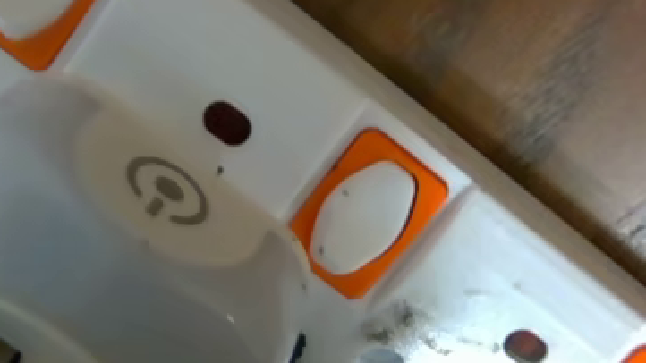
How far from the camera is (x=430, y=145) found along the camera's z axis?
0.083 metres

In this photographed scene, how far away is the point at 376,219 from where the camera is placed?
84mm

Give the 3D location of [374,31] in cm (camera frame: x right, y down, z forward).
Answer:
(0.8, -2.4, 9.5)

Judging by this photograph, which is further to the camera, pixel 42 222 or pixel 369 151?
pixel 369 151

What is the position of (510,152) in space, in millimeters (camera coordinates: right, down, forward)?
(31, -5, 101)

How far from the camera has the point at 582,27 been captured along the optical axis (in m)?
0.092

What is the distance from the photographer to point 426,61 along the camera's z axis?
96 mm

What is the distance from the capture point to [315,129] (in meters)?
0.080

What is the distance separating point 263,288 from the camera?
0.060 metres

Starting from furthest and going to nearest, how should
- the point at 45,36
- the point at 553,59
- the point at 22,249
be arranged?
the point at 553,59
the point at 45,36
the point at 22,249

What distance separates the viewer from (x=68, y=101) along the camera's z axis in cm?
5.9

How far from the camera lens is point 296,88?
0.079m

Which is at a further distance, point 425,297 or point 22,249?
point 425,297

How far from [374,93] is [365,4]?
18 mm

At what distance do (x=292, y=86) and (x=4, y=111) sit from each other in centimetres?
3.6

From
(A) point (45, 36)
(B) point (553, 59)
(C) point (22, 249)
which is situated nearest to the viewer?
(C) point (22, 249)

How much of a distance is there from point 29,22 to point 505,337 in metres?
0.080

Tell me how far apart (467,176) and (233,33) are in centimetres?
3.8

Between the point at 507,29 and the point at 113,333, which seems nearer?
the point at 113,333

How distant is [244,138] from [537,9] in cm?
4.8

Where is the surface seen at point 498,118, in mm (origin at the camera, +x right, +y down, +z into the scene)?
(28, -10, 99)

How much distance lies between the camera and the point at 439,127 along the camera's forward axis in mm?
94
